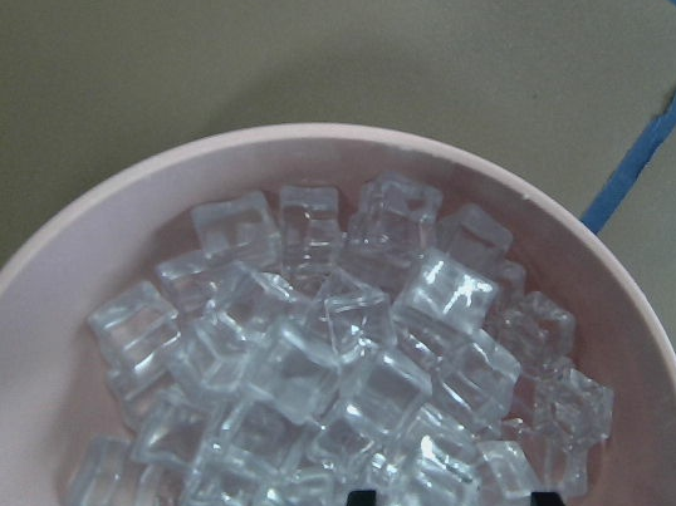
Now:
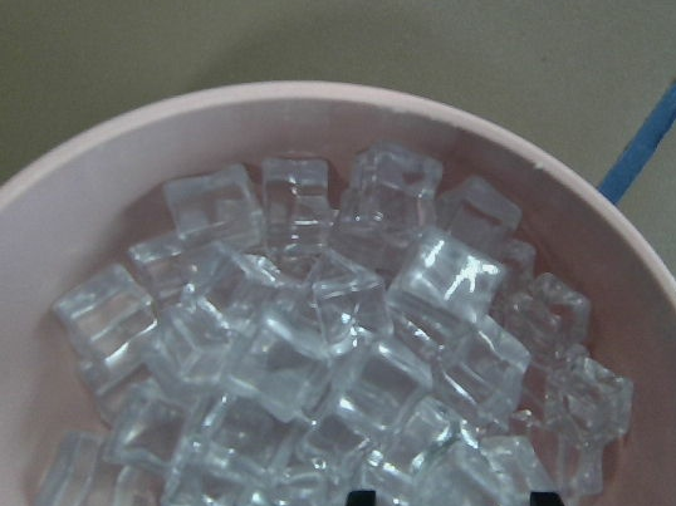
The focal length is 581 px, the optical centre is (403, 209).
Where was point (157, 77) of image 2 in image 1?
[181, 109]
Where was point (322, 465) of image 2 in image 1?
[330, 465]
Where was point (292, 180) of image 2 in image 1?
[305, 205]
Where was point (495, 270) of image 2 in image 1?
[489, 288]
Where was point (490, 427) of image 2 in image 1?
[484, 432]
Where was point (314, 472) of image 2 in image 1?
[322, 473]
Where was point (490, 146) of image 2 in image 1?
[484, 179]
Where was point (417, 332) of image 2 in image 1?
[418, 344]
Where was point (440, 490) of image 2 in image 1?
[437, 490]
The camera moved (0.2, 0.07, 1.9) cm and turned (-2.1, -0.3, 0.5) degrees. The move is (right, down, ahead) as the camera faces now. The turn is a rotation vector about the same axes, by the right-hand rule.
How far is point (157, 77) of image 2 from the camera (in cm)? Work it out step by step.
Same point in image 1: (181, 109)
Lens distortion: small
Corrected for the turn = (181, 109) rotated by (2.1, 0.3, -0.5) degrees = (182, 89)
Shift in x = 182 - 157 = 25 px
Pixels from centre = 182 - 403 = -221 px
Depth = (focal length * move right - pixels from centre * move ahead) / shift = (581 * 0.2 - (-221) * 1.9) / 25 = (116.2 - (-419.9)) / 25 = 536.1 / 25 = 21.4 cm
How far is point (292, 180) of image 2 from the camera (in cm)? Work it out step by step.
Same point in image 1: (305, 205)
Lens distortion: small
Corrected for the turn = (305, 205) rotated by (2.1, 0.3, -0.5) degrees = (308, 185)
Shift in x = 308 - 292 = 16 px
Pixels from centre = 308 - 403 = -95 px
Depth = (focal length * move right - pixels from centre * move ahead) / shift = (581 * 0.2 - (-95) * 1.9) / 16 = (116.2 - (-180.5)) / 16 = 296.7 / 16 = 18.5 cm
